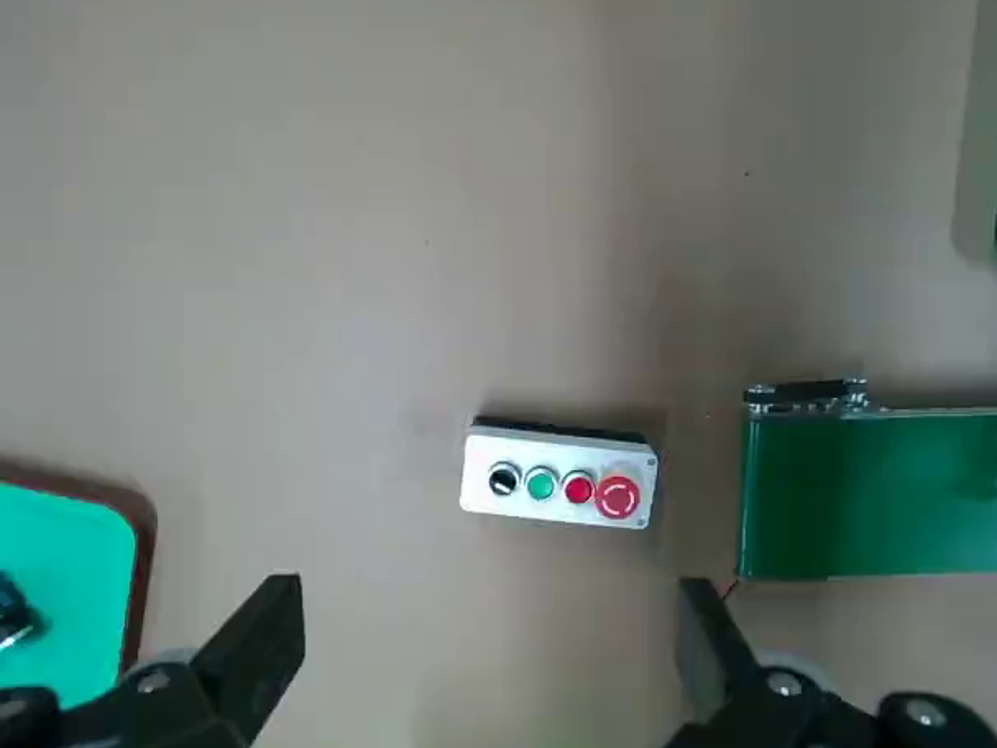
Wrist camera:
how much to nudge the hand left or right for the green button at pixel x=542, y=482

Right by 1.4 cm

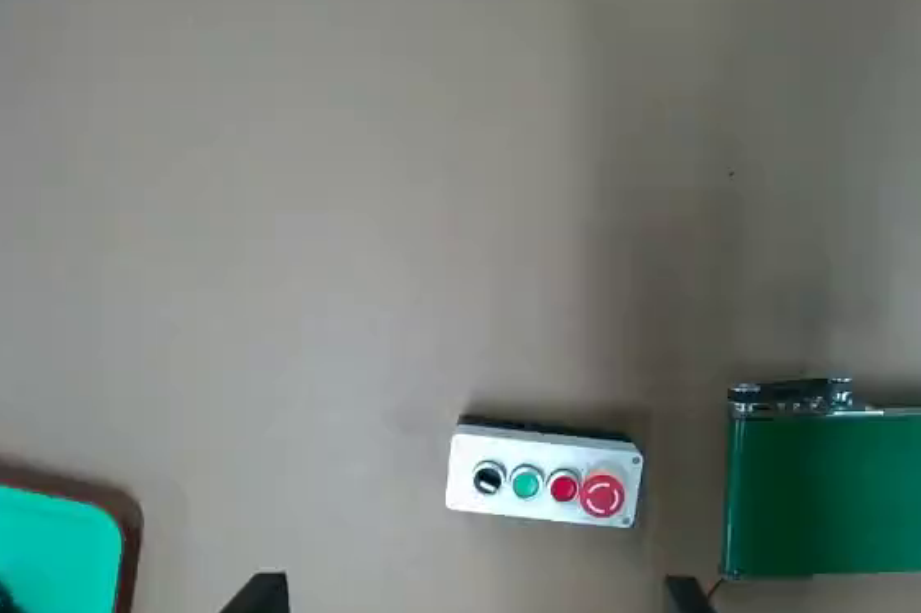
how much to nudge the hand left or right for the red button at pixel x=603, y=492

Right by 7.9 cm

